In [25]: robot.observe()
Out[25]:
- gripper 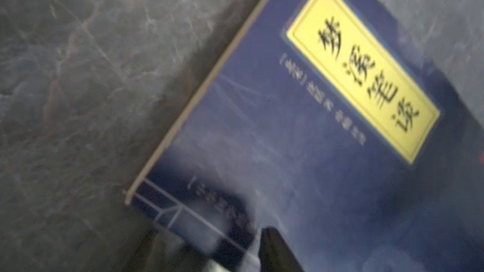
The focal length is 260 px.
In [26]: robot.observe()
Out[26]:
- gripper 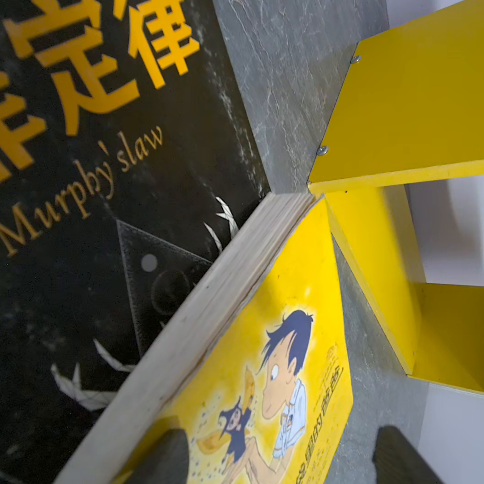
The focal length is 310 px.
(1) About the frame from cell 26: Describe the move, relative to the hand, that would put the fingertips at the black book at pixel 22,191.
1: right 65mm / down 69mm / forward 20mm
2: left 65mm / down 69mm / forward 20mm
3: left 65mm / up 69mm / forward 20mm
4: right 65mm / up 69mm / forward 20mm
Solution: 3: left 65mm / up 69mm / forward 20mm
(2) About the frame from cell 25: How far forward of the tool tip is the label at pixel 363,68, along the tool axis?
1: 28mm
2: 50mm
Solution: 2: 50mm
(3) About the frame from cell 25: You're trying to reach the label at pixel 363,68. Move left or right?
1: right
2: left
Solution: 1: right
